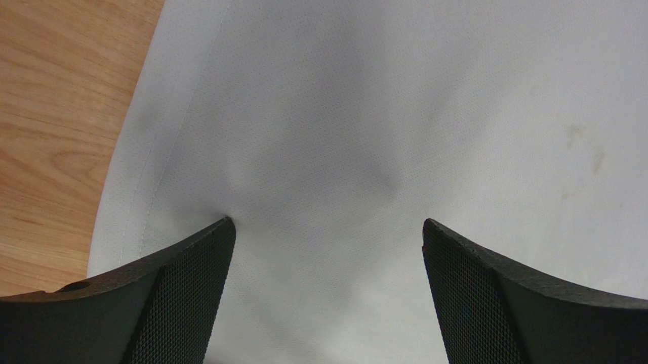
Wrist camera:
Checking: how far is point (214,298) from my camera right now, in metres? About 0.125 metres.
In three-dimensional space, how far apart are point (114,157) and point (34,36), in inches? About 1.8 inches.
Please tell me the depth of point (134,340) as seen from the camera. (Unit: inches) About 2.9 inches.
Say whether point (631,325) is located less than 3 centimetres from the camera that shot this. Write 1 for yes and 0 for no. 0
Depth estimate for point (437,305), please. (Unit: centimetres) About 12.8 centimetres.
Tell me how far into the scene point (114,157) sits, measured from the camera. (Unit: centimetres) About 12.8 centimetres.
